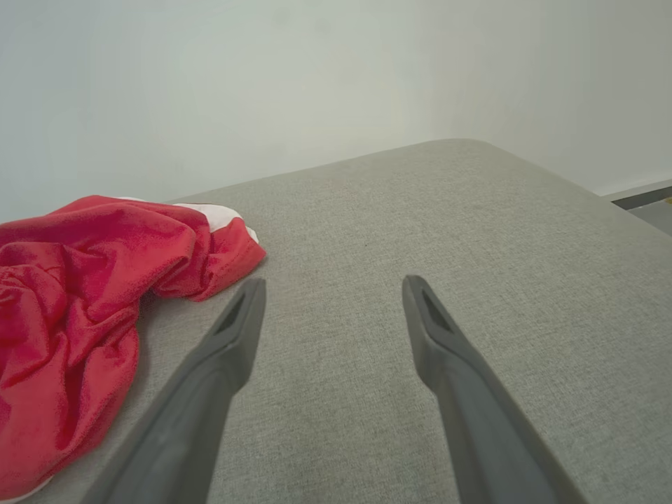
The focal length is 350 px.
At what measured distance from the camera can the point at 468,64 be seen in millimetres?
605

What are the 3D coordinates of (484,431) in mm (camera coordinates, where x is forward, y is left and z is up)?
(60, -28, -34)

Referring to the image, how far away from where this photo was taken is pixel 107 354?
19.9cm

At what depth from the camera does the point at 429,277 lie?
0.243 metres

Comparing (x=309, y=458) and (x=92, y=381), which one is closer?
(x=309, y=458)

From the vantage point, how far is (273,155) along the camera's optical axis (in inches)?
24.83

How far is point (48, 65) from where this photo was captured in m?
0.516

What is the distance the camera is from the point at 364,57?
579 millimetres

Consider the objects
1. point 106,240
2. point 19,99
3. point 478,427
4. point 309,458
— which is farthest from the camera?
point 19,99

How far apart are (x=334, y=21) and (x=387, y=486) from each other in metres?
0.614

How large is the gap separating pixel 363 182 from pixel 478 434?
0.353 meters

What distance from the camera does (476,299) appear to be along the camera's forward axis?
221 millimetres

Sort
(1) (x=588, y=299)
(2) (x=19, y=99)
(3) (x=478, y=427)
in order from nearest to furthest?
(3) (x=478, y=427) → (1) (x=588, y=299) → (2) (x=19, y=99)

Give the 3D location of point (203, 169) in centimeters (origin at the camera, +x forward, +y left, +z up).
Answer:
(62.4, 23.4, 14.5)

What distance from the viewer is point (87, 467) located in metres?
0.171

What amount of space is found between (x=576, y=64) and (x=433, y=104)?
0.923ft

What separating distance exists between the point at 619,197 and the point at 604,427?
2.719 feet

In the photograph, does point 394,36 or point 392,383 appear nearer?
point 392,383

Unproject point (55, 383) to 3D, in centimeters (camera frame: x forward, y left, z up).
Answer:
(17.5, 14.9, -6.9)

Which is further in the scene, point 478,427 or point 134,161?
point 134,161

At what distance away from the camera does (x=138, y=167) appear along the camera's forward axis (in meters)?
0.604

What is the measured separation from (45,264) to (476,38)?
0.671 m

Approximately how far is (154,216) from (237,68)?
0.415 meters
